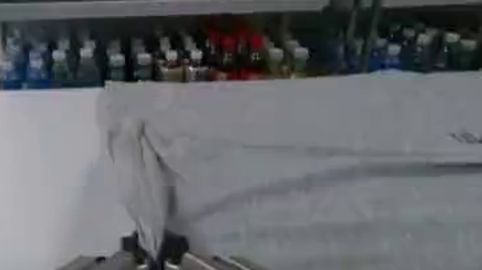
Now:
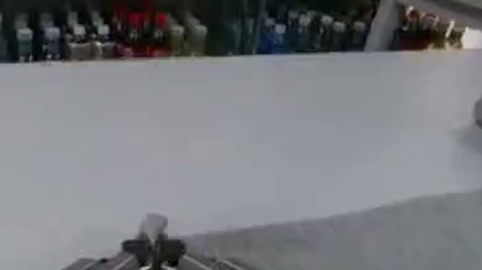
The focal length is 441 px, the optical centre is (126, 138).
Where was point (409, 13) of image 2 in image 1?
out of view
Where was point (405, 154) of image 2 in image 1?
out of view
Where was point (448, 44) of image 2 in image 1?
out of view
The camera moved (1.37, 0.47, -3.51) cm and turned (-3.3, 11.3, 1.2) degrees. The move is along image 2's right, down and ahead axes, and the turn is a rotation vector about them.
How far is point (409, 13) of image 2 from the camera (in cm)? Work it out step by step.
Match in image 1: out of view, so can't triangulate
Depth ≈ 146.1 cm
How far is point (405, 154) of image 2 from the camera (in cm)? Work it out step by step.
Match in image 1: out of view, so can't triangulate
Depth ≈ 33.9 cm
